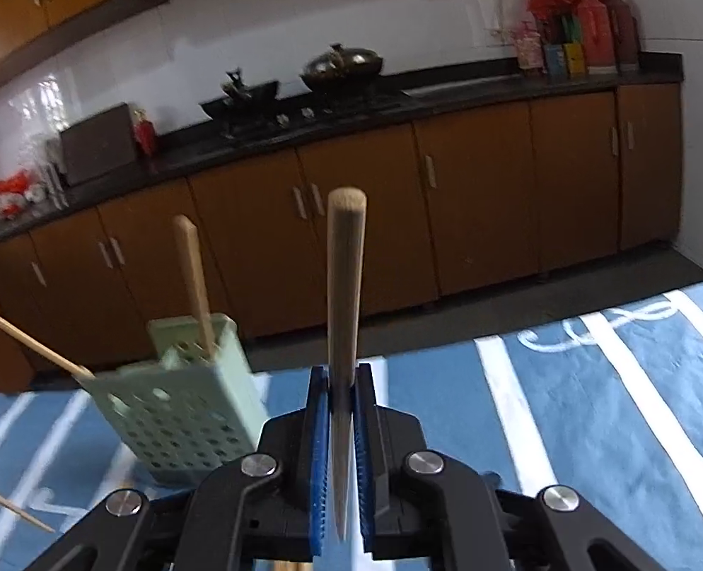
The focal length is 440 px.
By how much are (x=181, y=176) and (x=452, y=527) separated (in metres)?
1.429

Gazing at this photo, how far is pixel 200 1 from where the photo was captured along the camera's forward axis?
1507 millimetres

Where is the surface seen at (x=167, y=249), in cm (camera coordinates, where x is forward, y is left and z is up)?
(142.4, 63.9, 12.1)

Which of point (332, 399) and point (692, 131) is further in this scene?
point (692, 131)

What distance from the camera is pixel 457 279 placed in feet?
5.085

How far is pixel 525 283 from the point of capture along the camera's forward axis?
1.640 m

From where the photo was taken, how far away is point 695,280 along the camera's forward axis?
1344 mm

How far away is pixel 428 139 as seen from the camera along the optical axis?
1.307 m

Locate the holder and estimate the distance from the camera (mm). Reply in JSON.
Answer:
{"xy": [187, 412], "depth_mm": 299}

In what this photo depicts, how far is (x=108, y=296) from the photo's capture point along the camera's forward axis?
1.494 meters

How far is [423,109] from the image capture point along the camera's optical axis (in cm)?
126.2

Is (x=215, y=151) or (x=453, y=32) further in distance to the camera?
(x=453, y=32)

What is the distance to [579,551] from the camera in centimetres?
5.4

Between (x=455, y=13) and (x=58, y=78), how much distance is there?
1875mm

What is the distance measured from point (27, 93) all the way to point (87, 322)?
124.6 cm

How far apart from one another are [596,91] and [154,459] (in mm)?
1585

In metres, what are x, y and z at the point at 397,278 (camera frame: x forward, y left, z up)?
(1.533, -0.162, 0.023)

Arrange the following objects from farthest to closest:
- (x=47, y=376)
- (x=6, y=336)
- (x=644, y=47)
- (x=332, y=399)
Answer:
1. (x=47, y=376)
2. (x=6, y=336)
3. (x=644, y=47)
4. (x=332, y=399)
